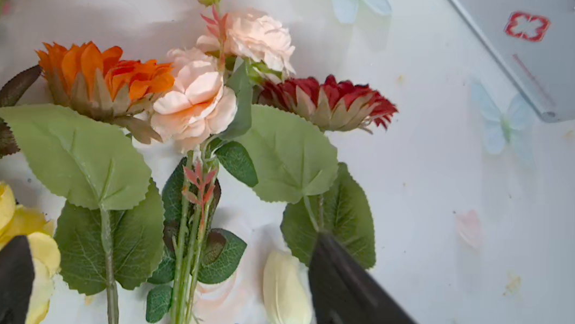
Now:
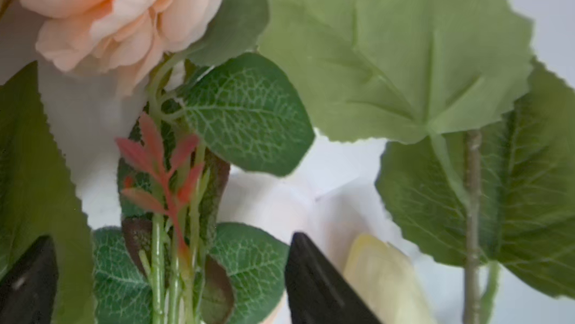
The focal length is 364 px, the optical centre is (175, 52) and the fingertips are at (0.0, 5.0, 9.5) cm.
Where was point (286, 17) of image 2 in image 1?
[248, 132]
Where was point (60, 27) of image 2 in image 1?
[159, 118]
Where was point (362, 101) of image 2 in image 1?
[276, 179]
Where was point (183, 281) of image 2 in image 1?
[196, 245]
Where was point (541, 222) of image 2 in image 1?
[347, 242]
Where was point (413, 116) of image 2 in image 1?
[297, 186]
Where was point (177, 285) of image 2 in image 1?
[192, 252]
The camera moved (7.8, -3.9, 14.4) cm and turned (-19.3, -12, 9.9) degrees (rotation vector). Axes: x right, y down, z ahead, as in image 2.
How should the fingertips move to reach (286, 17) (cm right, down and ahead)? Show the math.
Match in image 1: (248, 132)
Lens distortion: small
With the camera's turn undone = (248, 132) rotated by (19.3, 12, -9.9) degrees = (334, -12)
Shift in x = 334 - 286 = 48 px
Pixels from centre = 334 - 175 = 159 px
Depth = (focal length * move right - pixels from centre * move ahead) / shift = (364 * 7.8 - 159 * 14.4) / 48 = (2839.2 - 2289.6) / 48 = 549.6 / 48 = 11.5 cm
Right of the camera = (x - centre x) * depth / focal length = (286 - 175) * 11.5 / 364 = 3.5 cm
Down from the camera = (y - centre y) * depth / focal length = (17 - 52) * 11.5 / 364 = -1.1 cm
From the fingertips = (right, down, depth) - fingertips = (3.5, -1.1, 11.5) - (0.0, 5.0, 9.5) = (3.5, -6.1, 2.0) cm
Between the fingers? no
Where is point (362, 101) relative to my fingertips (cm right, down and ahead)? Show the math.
Match in image 1: (276, 179)
Lens distortion: small, but non-square pixels can throw off triangulation
Depth by eye ≈ 13.2 cm
Right of the camera = (x - centre x) * depth / focal length = (362 - 175) * 13.2 / 364 = 6.8 cm
Down from the camera = (y - centre y) * depth / focal length = (101 - 52) * 13.2 / 364 = 1.8 cm
From the fingertips = (right, down, depth) - fingertips = (6.8, 1.8, 13.2) - (0.0, 5.0, 9.5) = (6.8, -3.2, 3.7) cm
Between the fingers? no
